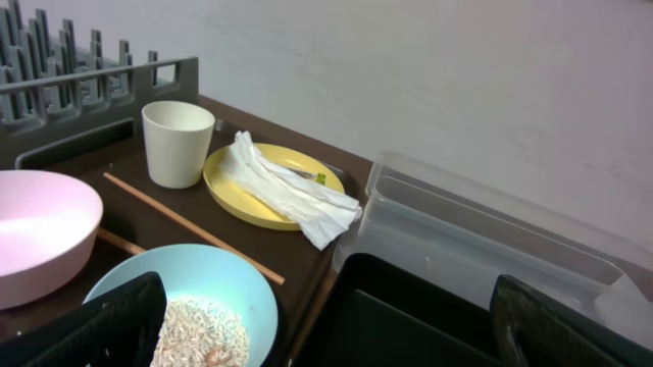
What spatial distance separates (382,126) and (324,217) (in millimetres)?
283

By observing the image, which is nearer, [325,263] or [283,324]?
[283,324]

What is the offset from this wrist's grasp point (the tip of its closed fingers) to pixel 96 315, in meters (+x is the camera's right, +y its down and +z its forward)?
(-0.051, -0.005, -0.021)

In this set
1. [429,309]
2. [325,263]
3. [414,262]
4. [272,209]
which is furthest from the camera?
[272,209]

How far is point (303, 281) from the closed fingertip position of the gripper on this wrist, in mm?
238

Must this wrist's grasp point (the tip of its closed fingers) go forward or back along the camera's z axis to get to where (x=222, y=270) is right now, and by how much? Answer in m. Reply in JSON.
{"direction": "forward", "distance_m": 0.172}

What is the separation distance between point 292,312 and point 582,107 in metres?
0.52

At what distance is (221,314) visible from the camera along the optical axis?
0.849 ft

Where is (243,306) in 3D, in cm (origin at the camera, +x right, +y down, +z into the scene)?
(-6.3, 9.8, 26.0)

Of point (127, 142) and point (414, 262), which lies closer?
point (414, 262)

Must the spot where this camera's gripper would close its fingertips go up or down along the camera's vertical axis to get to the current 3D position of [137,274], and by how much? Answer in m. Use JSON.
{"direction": "down", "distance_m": 0.032}

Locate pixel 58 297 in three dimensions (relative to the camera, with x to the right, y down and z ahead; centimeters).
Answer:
(-19.7, 8.5, 24.3)

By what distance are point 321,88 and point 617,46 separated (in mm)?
437

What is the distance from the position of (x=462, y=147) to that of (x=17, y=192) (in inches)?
22.99

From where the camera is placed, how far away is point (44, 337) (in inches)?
2.50

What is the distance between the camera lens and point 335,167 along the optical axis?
1.825ft

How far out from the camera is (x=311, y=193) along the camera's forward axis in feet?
1.32

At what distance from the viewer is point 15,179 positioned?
27.2 cm

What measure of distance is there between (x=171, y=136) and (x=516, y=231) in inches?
16.39

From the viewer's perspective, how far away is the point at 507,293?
0.270 ft

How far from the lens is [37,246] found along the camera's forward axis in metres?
0.27

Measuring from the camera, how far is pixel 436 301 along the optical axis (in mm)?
315

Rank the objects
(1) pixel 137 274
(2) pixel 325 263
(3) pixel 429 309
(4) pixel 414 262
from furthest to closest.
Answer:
(4) pixel 414 262, (2) pixel 325 263, (3) pixel 429 309, (1) pixel 137 274

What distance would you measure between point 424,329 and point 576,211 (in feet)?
1.41

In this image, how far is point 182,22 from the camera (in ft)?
2.02

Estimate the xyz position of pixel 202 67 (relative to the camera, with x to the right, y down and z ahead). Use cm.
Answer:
(-23.6, -22.3, 64.2)

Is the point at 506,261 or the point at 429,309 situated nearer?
the point at 429,309
